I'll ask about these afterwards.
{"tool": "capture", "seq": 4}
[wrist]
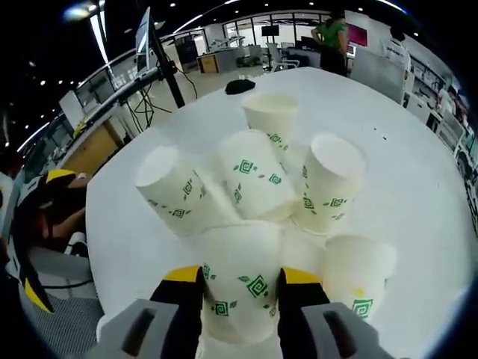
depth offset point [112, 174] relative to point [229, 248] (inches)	7.7
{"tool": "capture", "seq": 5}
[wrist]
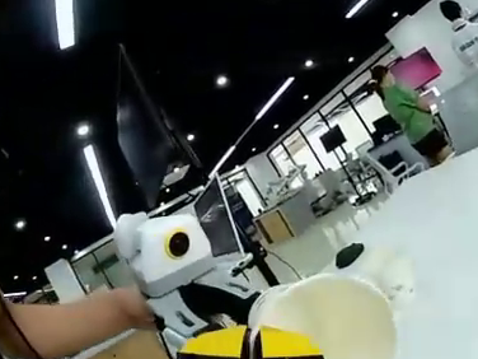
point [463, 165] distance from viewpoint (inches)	27.8
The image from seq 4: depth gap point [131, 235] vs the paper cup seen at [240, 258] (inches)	3.8
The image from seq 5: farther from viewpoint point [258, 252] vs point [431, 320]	point [258, 252]
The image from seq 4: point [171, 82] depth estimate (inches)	18.4
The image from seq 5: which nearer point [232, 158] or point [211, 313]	point [211, 313]
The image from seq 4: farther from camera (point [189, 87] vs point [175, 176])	point [189, 87]
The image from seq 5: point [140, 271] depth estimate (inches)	8.8
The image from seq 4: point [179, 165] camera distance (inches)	5.0
